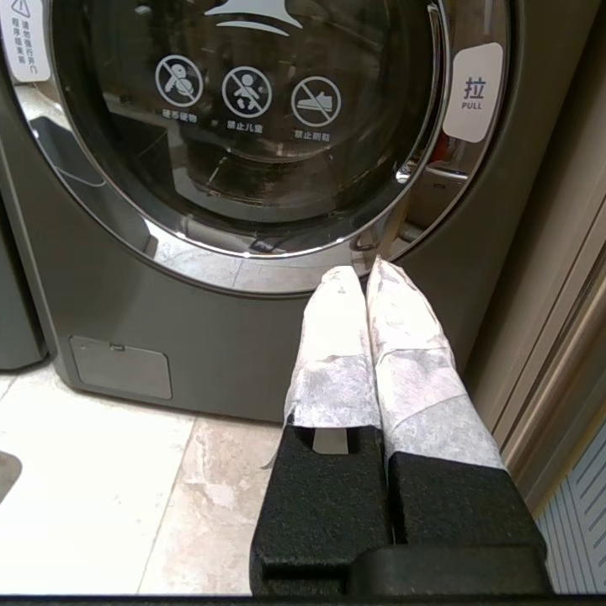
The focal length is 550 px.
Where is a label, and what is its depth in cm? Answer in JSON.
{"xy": [479, 61], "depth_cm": 55.5}
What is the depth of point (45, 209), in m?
0.712
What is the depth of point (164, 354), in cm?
84.0
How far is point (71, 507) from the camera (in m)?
0.784
